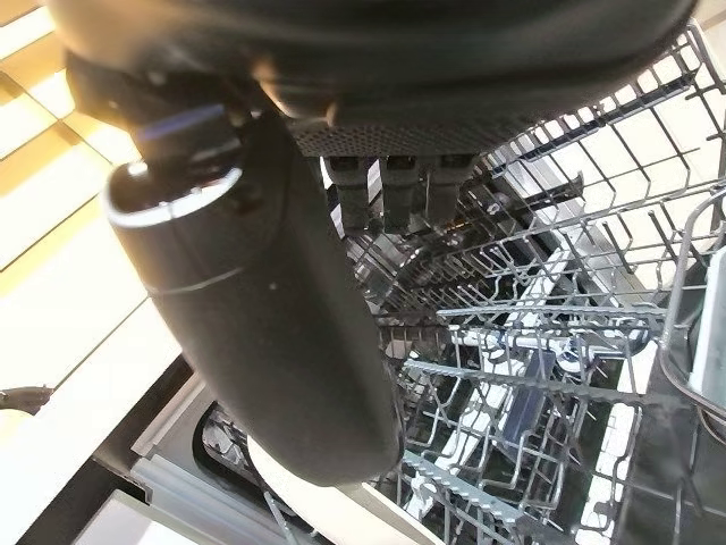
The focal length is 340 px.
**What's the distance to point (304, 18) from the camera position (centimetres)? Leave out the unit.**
3.8

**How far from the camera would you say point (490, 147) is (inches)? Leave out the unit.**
2.8

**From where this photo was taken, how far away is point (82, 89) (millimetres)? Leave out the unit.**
44

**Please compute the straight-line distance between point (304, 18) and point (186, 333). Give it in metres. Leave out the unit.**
0.049

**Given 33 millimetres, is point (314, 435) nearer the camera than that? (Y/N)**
N

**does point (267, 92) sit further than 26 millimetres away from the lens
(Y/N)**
Y

